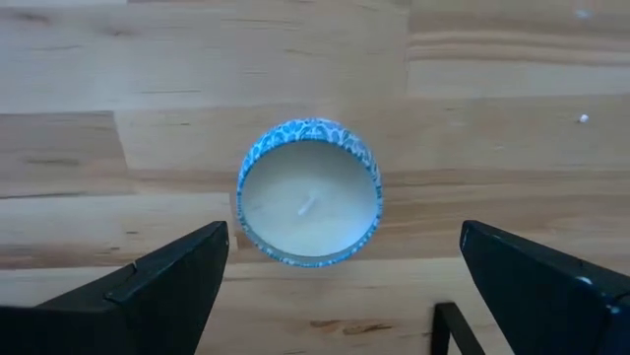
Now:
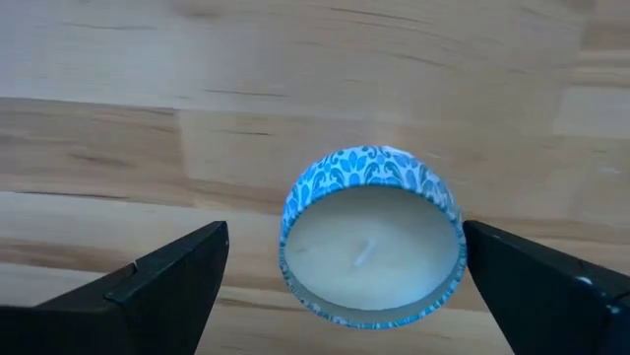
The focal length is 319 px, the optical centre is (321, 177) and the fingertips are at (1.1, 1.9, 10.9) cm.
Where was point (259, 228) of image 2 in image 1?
[196, 206]
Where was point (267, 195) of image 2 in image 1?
[199, 176]
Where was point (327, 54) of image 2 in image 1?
[228, 55]
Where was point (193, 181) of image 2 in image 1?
[134, 172]
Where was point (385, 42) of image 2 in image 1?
[271, 41]
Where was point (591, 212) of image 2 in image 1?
[457, 160]
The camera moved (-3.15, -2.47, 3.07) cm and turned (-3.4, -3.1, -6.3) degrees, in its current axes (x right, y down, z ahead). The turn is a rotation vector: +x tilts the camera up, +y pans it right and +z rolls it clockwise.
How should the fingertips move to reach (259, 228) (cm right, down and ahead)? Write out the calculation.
Same point in image 1: (196, 206)
Lens distortion: small
Without the rotation = (196, 206) rotated by (3.4, 3.1, 6.3) degrees = (214, 174)
Parallax in y = 174 - 228 = -54 px
Pixels from centre = 174 - 177 = -3 px
Depth = (focal length * move down - pixels from centre * move ahead) / parallax = (319 * (-2.47) - (-3) * 3.07) / (-54) = (-787.93 - (-9.21)) / (-54) = -778.72 / (-54) = 14.4 cm
Right of the camera = (x - centre x) * depth / focal length = (259 - 321) * 14.4 / 319 = -2.8 cm
Down from the camera = (y - centre y) * depth / focal length = (228 - 177) * 14.4 / 319 = 2.3 cm
From the fingertips = (right, down, depth) - fingertips = (-2.8, 2.3, 14.4) - (1.1, 1.9, 10.9) = (-3.9, 0.4, 3.5) cm
Would the fingertips close on that exact spot? no
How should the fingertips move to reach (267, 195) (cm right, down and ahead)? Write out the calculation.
Same point in image 1: (199, 176)
Lens distortion: small
Without the rotation = (199, 176) rotated by (3.4, 3.1, 6.3) degrees = (220, 145)
Parallax in y = 145 - 195 = -50 px
Pixels from centre = 145 - 177 = -32 px
Depth = (focal length * move down - pixels from centre * move ahead) / parallax = (319 * (-2.47) - (-32) * 3.07) / (-50) = (-787.93 - (-98.24)) / (-50) = -689.69 / (-50) = 13.8 cm
Right of the camera = (x - centre x) * depth / focal length = (267 - 321) * 13.8 / 319 = -2.3 cm
Down from the camera = (y - centre y) * depth / focal length = (195 - 177) * 13.8 / 319 = 0.8 cm
From the fingertips = (right, down, depth) - fingertips = (-2.3, 0.8, 13.8) - (1.1, 1.9, 10.9) = (-3.4, -1.1, 2.9) cm
Would the fingertips close on that exact spot? no
